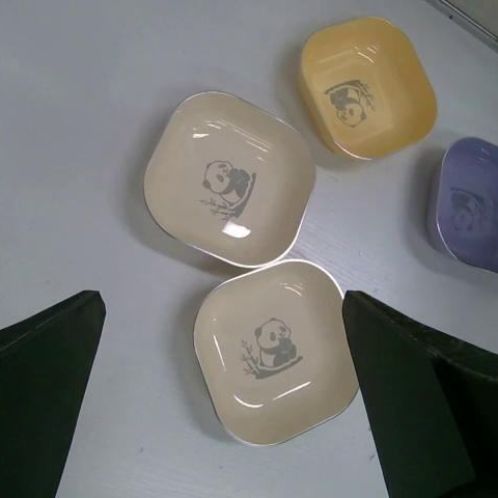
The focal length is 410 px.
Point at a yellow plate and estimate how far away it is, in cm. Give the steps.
Location: (366, 90)
Edges: (337, 25), (394, 150)
Size in the image = sqrt((394 - 337)^2 + (150 - 25)^2) = 137 px
Real size: about 13.8 cm
Distance = focal length * real size / size in the image = 410 * 13.8 / 137 = 41.3 cm
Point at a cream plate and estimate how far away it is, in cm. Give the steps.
Location: (230, 175)
Edges: (159, 145), (303, 214)
Size in the image = sqrt((303 - 159)^2 + (214 - 145)^2) = 160 px
Real size: about 14.1 cm
Distance = focal length * real size / size in the image = 410 * 14.1 / 160 = 36.1 cm
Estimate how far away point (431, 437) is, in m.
0.09
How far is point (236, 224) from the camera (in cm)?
37.7
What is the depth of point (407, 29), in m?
0.47
